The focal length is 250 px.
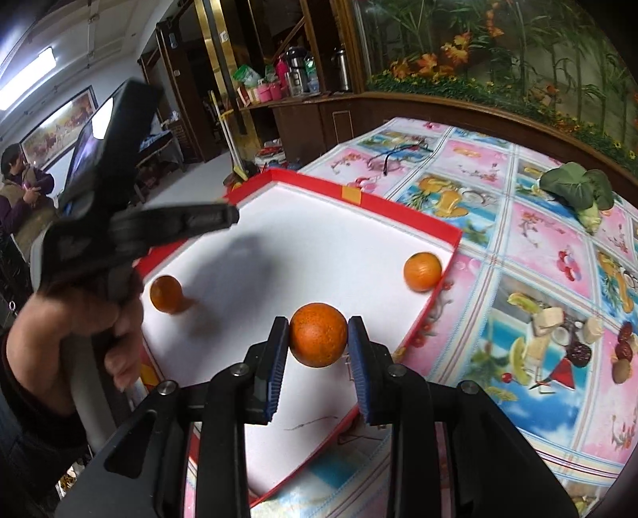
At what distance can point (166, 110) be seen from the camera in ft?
10.454

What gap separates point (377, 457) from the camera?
0.108 metres

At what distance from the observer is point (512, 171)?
0.948ft

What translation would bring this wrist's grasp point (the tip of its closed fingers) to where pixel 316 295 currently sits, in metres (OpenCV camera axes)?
(-0.001, -0.011, 0.065)

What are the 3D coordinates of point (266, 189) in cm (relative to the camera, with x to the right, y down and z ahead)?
(-6.9, -10.2, 32.4)

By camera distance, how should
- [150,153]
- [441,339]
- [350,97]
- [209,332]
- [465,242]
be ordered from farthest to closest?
[150,153] > [350,97] > [465,242] > [209,332] > [441,339]

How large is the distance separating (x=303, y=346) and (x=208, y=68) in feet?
14.009

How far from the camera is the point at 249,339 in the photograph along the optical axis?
0.174m

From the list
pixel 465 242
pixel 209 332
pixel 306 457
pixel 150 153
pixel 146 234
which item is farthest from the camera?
pixel 150 153

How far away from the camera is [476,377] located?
127 millimetres

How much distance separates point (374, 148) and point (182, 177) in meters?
3.401

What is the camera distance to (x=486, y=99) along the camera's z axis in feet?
2.384

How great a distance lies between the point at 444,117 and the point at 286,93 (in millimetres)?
1076

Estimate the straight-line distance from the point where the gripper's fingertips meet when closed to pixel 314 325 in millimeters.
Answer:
16

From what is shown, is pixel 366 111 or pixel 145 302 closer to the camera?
pixel 145 302

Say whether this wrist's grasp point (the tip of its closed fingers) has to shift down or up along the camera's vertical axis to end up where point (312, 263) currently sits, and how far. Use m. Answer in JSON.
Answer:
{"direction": "up", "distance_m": 0.036}

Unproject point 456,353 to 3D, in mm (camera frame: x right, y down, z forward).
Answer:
(99, 64, 143)

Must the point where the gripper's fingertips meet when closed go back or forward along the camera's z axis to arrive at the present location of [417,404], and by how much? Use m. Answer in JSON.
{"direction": "back", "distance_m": 0.072}

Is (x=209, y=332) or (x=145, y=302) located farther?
(x=145, y=302)

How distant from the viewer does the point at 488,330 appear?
5.79 inches

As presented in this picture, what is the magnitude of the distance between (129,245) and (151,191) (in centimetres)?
394.2

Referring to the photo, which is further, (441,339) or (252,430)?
(441,339)

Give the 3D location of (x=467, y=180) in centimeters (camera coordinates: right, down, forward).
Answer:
(21.7, -11.8, 29.1)

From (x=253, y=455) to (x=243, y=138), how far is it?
7.546ft

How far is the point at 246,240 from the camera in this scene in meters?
0.255

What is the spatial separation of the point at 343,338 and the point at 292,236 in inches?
5.92

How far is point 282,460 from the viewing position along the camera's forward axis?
113 mm
